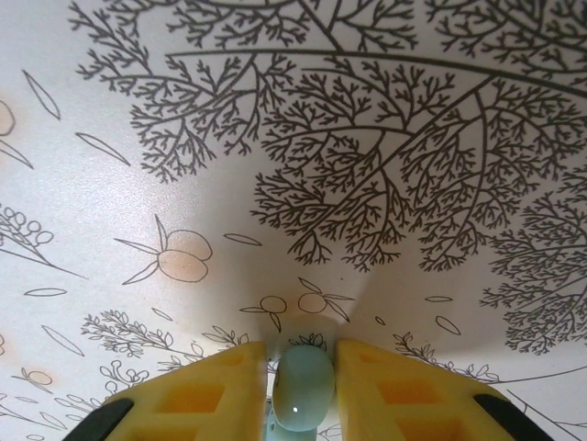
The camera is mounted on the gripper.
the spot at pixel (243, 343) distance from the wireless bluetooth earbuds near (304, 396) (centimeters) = 2.0
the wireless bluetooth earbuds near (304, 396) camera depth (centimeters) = 8.7
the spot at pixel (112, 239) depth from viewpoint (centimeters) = 7.6
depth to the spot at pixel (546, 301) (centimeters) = 7.9
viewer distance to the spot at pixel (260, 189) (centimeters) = 6.7
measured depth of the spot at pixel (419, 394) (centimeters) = 7.1
